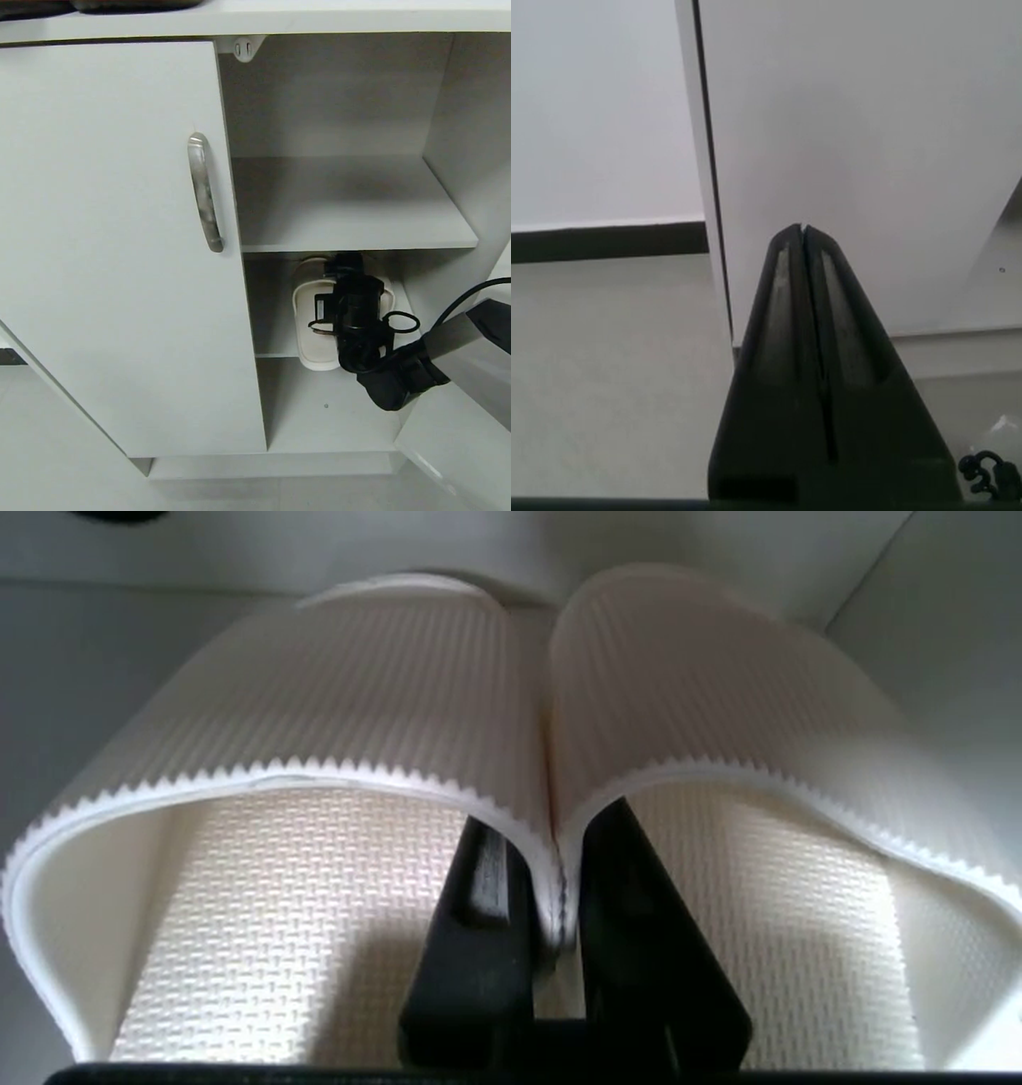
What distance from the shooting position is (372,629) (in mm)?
123

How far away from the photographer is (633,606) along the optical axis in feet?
0.453

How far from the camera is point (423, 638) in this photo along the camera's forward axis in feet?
0.397
